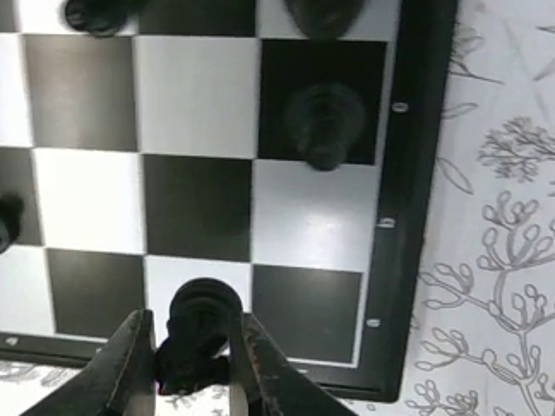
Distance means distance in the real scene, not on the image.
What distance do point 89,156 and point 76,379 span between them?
9.6 centimetres

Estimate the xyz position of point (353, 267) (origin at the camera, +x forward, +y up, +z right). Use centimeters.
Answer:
(19.3, -1.7, 2.1)

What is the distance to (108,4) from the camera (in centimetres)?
16.0

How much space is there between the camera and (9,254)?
0.654ft

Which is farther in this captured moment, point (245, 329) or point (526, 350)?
point (526, 350)

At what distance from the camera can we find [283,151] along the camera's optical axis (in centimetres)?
18.1

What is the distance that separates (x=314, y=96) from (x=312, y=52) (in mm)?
12

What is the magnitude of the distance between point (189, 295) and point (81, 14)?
0.070 metres

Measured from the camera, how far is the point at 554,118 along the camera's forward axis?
0.624ft

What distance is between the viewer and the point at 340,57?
6.72 inches

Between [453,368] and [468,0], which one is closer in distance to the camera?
[468,0]

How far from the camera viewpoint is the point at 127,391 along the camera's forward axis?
10.1 centimetres

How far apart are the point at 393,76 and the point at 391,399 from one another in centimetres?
10.0

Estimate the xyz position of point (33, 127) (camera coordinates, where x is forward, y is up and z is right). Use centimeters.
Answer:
(18.3, 2.3, -6.8)

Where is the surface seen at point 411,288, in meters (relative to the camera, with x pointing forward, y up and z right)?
(0.194, -0.023, 0.037)

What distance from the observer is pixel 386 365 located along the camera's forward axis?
205mm

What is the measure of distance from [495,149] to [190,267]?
3.61 inches

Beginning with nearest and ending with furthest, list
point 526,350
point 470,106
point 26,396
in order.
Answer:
point 470,106
point 526,350
point 26,396

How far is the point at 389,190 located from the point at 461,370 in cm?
7.5

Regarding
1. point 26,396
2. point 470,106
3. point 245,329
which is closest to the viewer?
point 245,329

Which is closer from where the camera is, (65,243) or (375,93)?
(375,93)

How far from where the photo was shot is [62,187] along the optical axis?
189mm

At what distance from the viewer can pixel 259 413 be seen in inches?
3.70
